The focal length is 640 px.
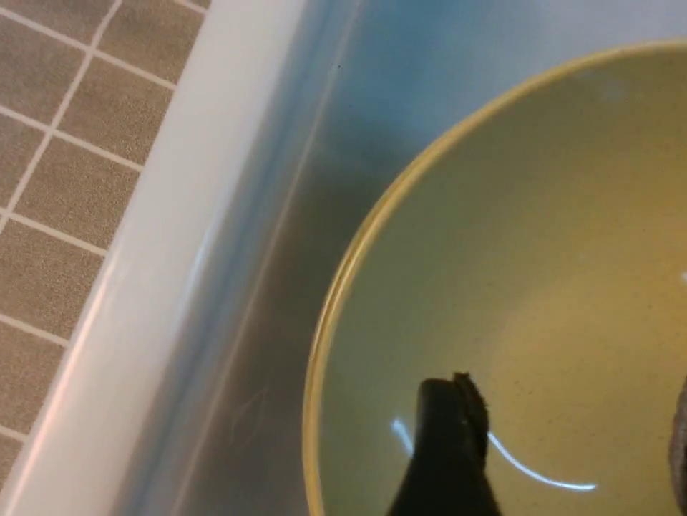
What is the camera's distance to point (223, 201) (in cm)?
17.7

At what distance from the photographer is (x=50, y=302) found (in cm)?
28.0

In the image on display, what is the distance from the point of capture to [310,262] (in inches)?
11.64

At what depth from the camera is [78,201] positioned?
29.2cm

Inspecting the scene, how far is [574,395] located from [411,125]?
143mm

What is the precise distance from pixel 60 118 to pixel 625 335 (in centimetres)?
26.5

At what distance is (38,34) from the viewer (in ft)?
1.003

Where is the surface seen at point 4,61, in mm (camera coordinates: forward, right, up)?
(301, -157, 91)

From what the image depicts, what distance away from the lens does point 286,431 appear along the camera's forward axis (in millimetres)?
279

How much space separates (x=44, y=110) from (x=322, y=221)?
138 mm

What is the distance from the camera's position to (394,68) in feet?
1.030

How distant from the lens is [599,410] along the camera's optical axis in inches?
10.22

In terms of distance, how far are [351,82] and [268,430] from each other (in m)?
0.164

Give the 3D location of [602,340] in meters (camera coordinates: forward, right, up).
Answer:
(0.263, 0.104, -0.033)

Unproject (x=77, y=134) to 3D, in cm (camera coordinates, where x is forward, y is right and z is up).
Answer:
(29.8, -12.3, 5.7)

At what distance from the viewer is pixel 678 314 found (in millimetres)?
258

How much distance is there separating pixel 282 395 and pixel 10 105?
0.596ft

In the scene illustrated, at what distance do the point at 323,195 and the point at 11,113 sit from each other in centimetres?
14.7
